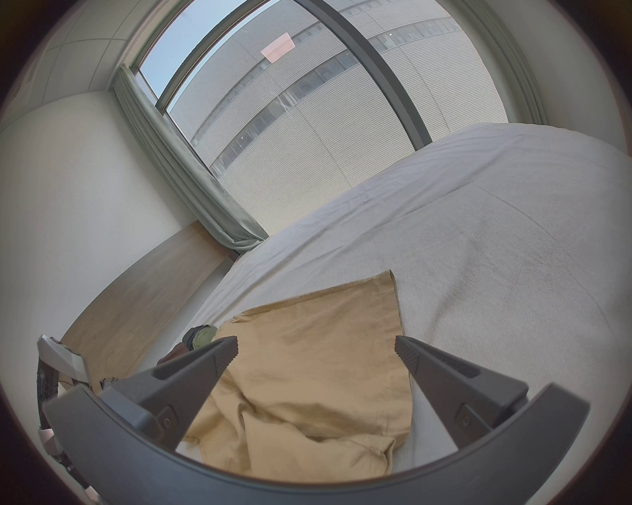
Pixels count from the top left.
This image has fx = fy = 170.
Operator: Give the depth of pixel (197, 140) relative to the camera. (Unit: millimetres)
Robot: 1050 millimetres
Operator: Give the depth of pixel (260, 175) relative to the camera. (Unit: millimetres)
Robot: 1166 millimetres
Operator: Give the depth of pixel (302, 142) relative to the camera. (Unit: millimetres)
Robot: 1027 millimetres
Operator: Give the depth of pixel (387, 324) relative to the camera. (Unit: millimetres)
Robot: 199 millimetres
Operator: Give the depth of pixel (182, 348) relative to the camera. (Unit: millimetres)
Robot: 439 millimetres
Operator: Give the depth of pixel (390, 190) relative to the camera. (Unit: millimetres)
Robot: 562 millimetres
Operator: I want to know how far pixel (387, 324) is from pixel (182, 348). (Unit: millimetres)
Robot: 636 millimetres
